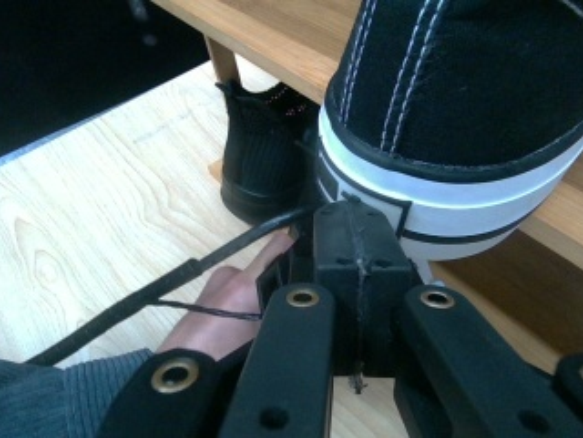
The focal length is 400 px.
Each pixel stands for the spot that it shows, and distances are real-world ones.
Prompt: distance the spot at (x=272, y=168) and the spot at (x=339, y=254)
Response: 0.231m

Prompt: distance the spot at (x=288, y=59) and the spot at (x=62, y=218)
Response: 0.320m

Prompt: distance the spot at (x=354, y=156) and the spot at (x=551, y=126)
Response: 0.058m

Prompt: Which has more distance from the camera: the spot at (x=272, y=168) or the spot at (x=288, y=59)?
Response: the spot at (x=272, y=168)

